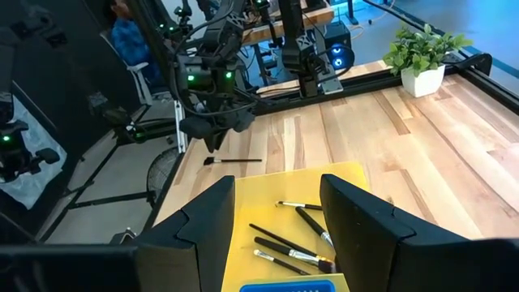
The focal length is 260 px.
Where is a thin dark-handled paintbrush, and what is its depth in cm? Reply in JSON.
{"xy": [325, 266], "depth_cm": 36.1}
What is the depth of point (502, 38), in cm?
242.5
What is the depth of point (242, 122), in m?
0.558
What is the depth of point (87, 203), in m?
2.177
